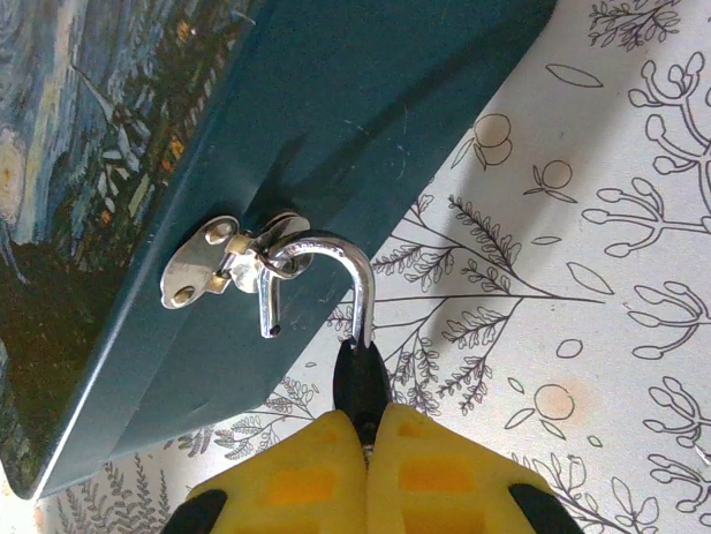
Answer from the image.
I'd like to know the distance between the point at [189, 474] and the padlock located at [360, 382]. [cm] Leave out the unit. 13.8
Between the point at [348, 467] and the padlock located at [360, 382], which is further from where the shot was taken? padlock located at [360, 382]
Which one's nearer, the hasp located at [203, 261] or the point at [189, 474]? hasp located at [203, 261]
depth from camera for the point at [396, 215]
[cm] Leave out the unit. 12.9
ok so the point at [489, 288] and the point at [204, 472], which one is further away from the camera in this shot point at [204, 472]
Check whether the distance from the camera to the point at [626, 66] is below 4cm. no
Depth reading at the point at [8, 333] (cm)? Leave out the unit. 11.0
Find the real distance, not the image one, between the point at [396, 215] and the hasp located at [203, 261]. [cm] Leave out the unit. 6.1
